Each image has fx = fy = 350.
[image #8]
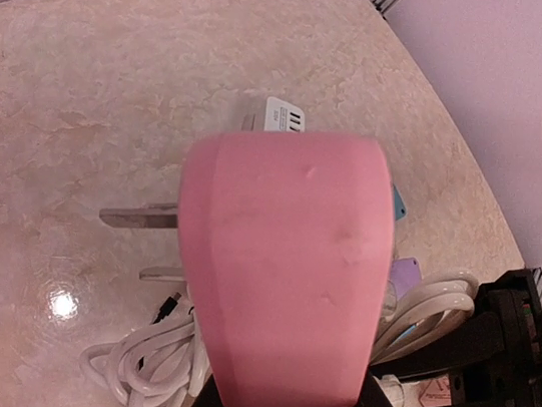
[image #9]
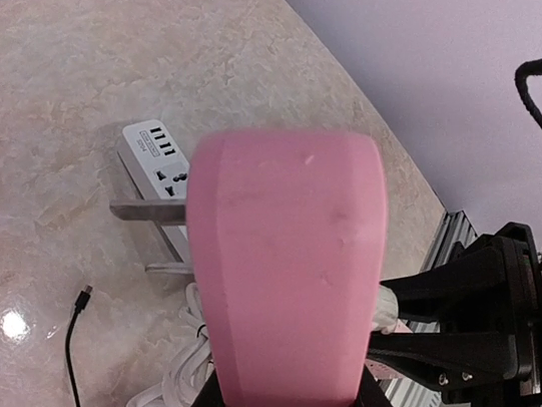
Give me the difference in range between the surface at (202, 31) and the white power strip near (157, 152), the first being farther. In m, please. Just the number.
0.160
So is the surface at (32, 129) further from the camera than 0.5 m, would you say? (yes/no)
No.
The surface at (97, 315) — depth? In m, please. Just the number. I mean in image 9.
0.282
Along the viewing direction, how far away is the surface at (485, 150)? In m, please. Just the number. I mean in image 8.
0.682
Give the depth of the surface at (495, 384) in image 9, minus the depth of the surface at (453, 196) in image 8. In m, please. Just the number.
-0.419
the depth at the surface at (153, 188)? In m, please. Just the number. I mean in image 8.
0.314
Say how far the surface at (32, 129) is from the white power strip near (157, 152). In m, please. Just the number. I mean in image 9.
0.140
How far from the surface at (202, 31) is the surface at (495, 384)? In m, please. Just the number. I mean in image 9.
0.557
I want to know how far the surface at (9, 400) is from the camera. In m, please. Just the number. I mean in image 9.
0.204
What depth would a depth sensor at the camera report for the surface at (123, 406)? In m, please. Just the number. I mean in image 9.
0.260
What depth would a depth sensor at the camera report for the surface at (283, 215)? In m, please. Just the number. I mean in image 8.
0.046
